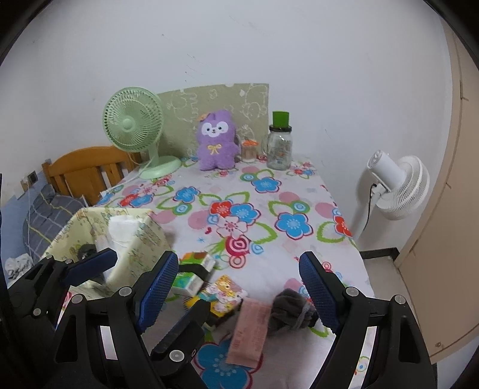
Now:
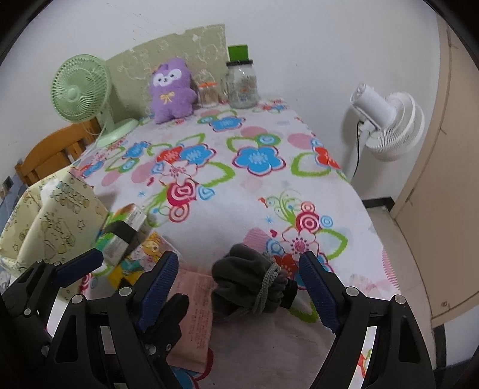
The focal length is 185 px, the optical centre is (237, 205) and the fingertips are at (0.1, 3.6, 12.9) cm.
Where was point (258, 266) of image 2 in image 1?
[299, 301]
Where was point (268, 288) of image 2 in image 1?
[304, 314]
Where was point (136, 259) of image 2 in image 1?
[213, 293]
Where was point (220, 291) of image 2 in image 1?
[276, 315]
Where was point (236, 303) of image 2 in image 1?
[285, 322]
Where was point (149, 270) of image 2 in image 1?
[224, 301]
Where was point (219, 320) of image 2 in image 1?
[271, 333]
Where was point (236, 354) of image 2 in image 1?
[278, 355]
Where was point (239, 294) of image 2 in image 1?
[287, 317]
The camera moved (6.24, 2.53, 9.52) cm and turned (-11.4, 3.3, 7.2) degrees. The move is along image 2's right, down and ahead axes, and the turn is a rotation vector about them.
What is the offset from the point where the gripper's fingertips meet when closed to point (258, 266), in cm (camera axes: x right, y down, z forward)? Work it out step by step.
Same point in image 1: (299, 301)
Lens distortion: too large to triangulate
Depth by eye: about 12.3 cm
Right of the camera = (x - centre x) * depth / focal length = (258 - 237) * 12.3 / 185 = 1.4 cm
Down from the camera = (y - centre y) * depth / focal length = (266 - 205) * 12.3 / 185 = 4.1 cm
Offset = (right, down, depth) - fingertips = (1.4, 4.1, 12.3) - (0.1, 3.6, 12.9) = (1.3, 0.5, -0.6) cm
Between the fingers? yes
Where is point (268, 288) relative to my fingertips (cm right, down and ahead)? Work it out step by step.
Same point in image 1: (304, 314)
Lens distortion: too large to triangulate
Depth by eye: about 11.5 cm
Right of the camera: about 2.1 cm
Down from the camera: about 5.7 cm
Offset = (right, down, depth) - fingertips = (2.1, 5.7, 11.5) - (0.1, 3.6, 12.9) = (2.0, 2.1, -1.4) cm
Between the fingers? maybe
